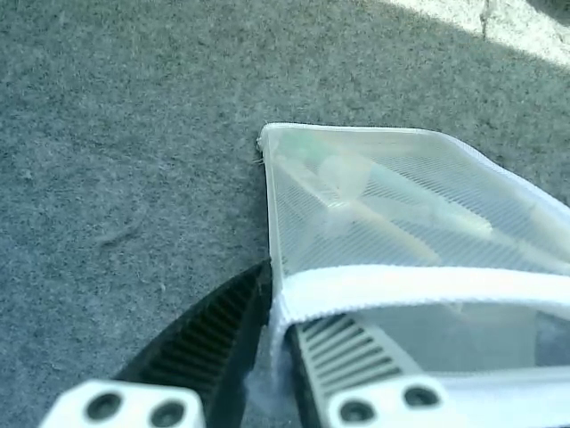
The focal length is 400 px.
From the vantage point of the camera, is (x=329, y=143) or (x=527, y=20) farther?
(x=527, y=20)

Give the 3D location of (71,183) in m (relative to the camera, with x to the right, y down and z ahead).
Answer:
(-0.148, -0.021, 0.281)

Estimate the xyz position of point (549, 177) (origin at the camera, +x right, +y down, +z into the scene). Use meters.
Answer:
(0.196, -0.026, 0.298)

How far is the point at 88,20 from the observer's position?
28.3cm

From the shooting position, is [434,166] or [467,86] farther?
[467,86]

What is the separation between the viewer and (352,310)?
0.107 metres

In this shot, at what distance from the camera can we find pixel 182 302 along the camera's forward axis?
0.284m

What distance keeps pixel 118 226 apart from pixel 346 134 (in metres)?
0.173

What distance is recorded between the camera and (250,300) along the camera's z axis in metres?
0.117

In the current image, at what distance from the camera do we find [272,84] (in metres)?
0.289

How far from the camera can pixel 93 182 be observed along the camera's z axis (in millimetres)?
282

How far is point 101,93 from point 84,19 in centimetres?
5.4

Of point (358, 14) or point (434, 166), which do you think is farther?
point (358, 14)

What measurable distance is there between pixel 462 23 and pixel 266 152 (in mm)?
175

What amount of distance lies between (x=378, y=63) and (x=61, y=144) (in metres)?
0.232

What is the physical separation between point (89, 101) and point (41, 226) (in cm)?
9.3

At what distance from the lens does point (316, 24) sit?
291 millimetres

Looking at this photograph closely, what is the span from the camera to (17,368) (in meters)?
0.278

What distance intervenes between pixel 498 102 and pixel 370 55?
0.329ft

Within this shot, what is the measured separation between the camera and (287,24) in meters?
0.290

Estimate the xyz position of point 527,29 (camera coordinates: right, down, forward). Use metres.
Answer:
(0.181, -0.137, 0.299)
